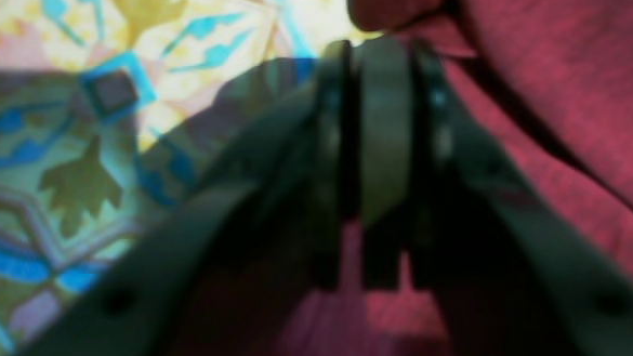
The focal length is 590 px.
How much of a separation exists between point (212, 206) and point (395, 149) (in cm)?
3.1

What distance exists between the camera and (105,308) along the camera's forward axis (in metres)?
0.067

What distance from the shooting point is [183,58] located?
5.35 inches

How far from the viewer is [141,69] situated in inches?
5.30

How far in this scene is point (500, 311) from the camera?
77 millimetres

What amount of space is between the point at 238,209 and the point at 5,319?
0.080 m

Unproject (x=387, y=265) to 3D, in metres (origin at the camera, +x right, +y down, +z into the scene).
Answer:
(0.013, 0.015, 0.105)

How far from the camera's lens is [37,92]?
5.17 inches

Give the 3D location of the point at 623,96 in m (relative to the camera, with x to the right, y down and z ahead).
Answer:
(0.082, -0.021, 0.147)

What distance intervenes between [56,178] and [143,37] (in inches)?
1.40

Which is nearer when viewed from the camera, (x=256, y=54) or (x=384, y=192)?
(x=384, y=192)

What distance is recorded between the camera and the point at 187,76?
0.136 metres

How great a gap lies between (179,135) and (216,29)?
26 millimetres

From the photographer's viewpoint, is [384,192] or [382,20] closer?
[384,192]

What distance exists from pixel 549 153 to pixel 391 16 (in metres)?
0.054

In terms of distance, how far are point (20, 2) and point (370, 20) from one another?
0.077 meters

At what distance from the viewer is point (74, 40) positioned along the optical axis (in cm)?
13.2

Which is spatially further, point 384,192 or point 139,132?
point 139,132

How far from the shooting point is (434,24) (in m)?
0.138

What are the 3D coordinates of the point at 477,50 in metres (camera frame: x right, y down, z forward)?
(0.040, -0.031, 0.139)

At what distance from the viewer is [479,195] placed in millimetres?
79
